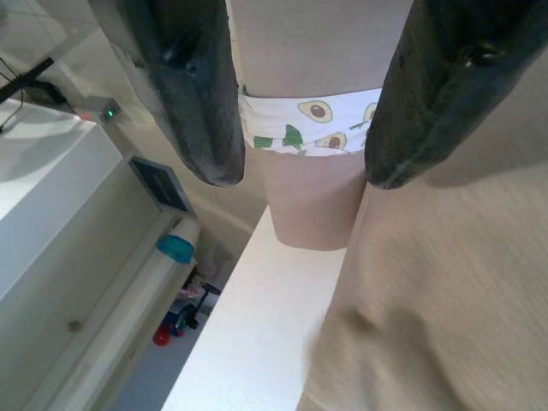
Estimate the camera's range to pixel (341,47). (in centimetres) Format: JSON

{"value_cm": 43.9}

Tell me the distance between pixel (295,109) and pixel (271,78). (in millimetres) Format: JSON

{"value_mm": 57}

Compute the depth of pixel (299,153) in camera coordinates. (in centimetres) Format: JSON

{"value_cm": 57.9}

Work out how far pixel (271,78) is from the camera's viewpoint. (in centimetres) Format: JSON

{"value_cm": 49.2}

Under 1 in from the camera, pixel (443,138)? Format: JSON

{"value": false}

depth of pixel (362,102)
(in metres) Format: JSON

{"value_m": 0.510}

